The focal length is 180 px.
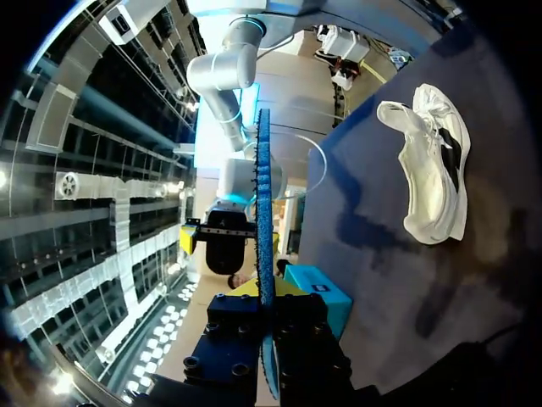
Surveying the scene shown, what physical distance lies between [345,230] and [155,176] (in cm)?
639.6

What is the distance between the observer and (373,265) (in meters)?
0.392

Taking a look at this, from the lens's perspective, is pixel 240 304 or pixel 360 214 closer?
pixel 240 304

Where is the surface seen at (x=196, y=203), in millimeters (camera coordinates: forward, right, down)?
(2401, -1025, -67)

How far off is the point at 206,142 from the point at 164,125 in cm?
490.7

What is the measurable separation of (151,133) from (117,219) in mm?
2695

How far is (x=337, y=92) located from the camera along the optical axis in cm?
215.3

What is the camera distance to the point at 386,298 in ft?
1.019

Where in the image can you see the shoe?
[432,169]

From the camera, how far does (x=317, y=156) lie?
0.957 m

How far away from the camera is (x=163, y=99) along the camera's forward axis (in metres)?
4.469

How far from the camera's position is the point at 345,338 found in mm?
409

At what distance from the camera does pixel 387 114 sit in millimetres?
187

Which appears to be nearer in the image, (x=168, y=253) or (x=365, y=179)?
(x=365, y=179)

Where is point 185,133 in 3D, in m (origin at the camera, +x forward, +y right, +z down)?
(6.309, -3.399, -3.030)

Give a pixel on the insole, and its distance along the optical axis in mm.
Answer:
(265, 212), 80 mm

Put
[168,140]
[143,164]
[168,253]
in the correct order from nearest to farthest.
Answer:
[143,164] → [168,140] → [168,253]

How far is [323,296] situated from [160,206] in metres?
6.564

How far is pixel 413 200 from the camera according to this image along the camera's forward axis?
8.25 inches
